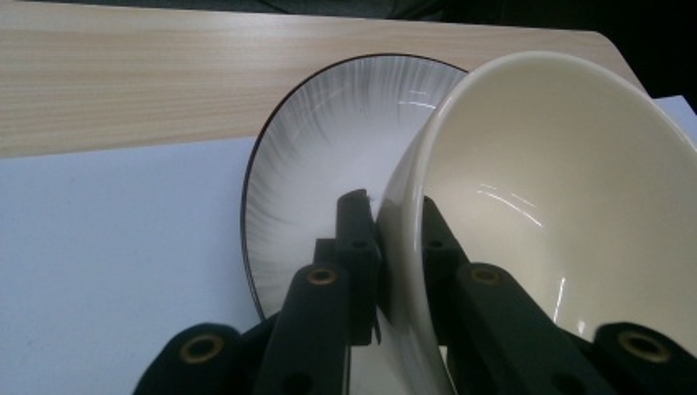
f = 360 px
- the plate seen at (x=329, y=148) ↔ the bowl seen at (x=566, y=216) distance: 10.2 centimeters.
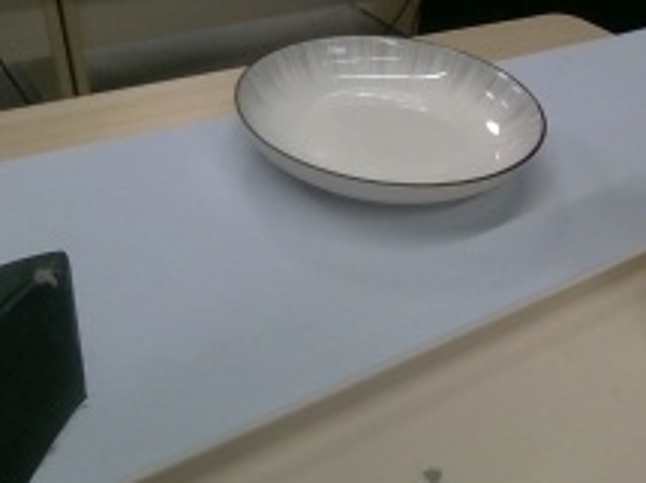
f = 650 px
- the plate seen at (x=389, y=115) ↔ the surface at (x=112, y=337) distance: 23.1 centimeters.
